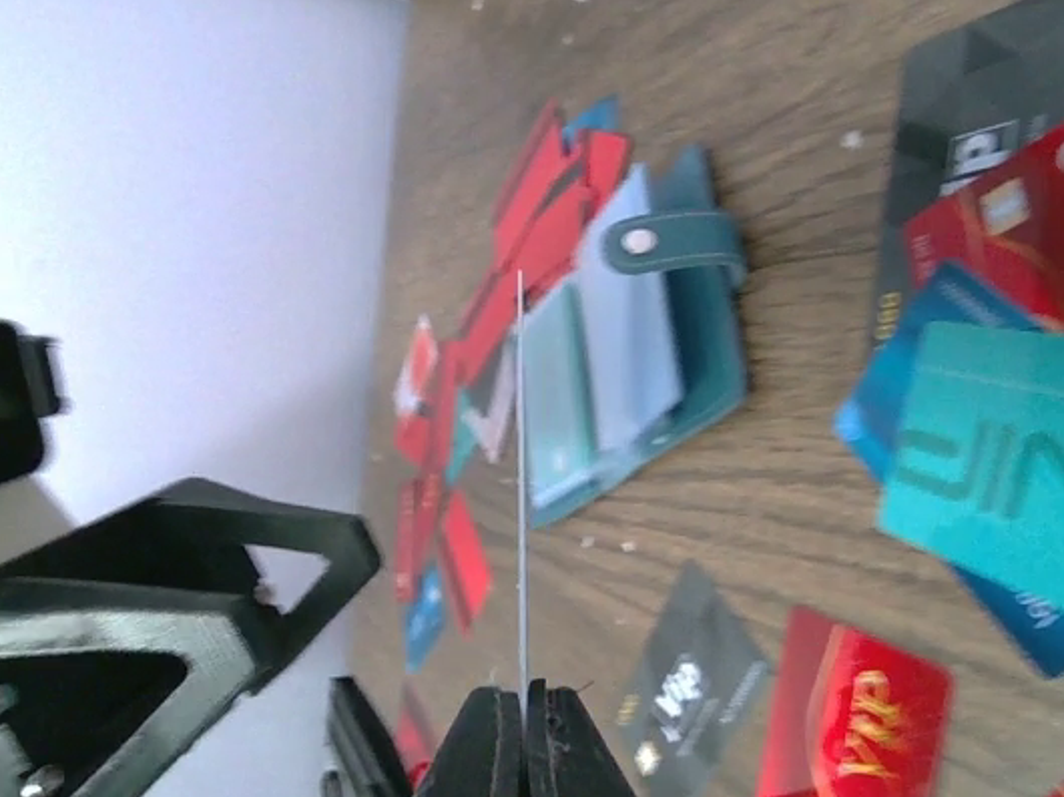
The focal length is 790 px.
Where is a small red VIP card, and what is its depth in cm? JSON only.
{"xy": [860, 705], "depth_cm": 20.4}
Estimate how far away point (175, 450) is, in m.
0.75
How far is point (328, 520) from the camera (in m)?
0.20
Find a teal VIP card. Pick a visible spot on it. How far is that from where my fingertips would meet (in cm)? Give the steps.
Where the fingertips would meet: at (522, 732), depth: about 9.5 cm
Teal VIP card: at (1020, 480), depth: about 16.6 cm
Ahead = object depth - fingertip depth = 16.6 - 9.5 = 7.1 cm
Right of the fingertips: about 10.8 cm
Down from the fingertips: about -2.8 cm
Total distance = sqrt(ahead^2 + right^2 + down^2) = sqrt(7.1^2 + 10.8^2 + (-2.8)^2) = 13.2 cm
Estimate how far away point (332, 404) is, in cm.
80.1
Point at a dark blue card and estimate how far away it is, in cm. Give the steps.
Position in the image: (422, 621)
Opposite edges: (424, 573), (424, 661)
Apparent span = 661 - 573 = 88 px
Actual span: about 6.1 cm
Depth = focal length * actual span / apparent span = 790 * 6.1 / 88 = 54.8 cm
